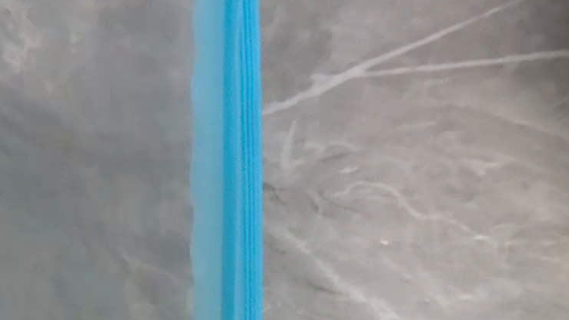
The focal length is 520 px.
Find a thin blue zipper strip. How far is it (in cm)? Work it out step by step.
Location: (224, 79)
Endpoints: (192, 102), (261, 102)
Size in the image = 261 - 192 = 69 px
Actual size ≈ 1.8 cm
Distance = focal length * actual size / size in the image = 520 * 1.8 / 69 = 13.6 cm
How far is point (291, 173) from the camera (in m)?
0.14
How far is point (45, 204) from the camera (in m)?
0.14
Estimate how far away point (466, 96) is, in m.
0.14
